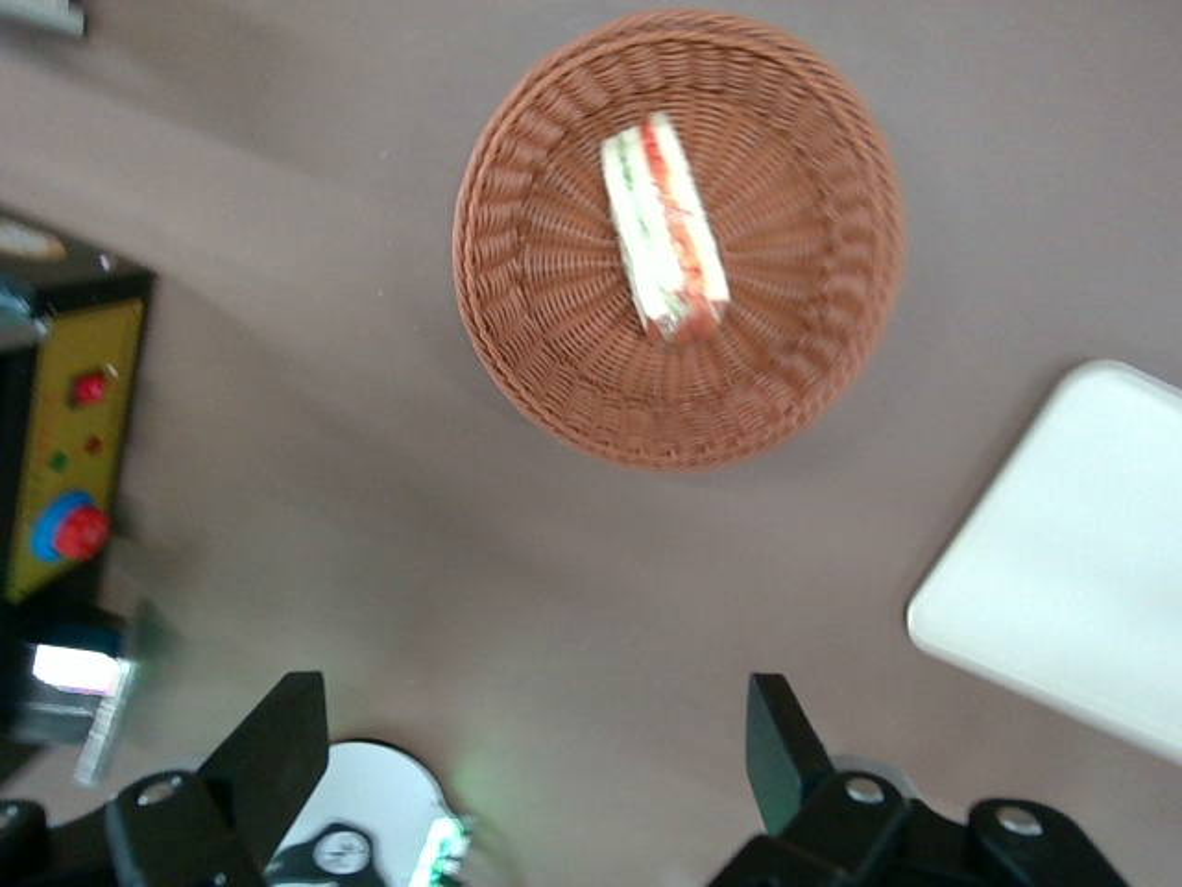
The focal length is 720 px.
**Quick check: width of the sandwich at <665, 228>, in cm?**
5 cm

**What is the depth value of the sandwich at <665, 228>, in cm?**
43 cm

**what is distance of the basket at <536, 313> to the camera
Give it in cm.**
53 cm

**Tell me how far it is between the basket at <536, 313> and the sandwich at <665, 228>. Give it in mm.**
136 mm

